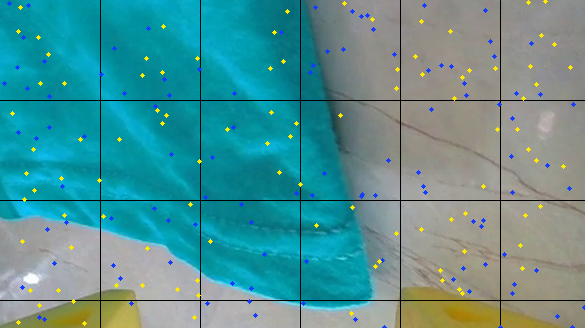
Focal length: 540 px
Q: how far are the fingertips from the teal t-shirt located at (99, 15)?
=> 7.2 cm.
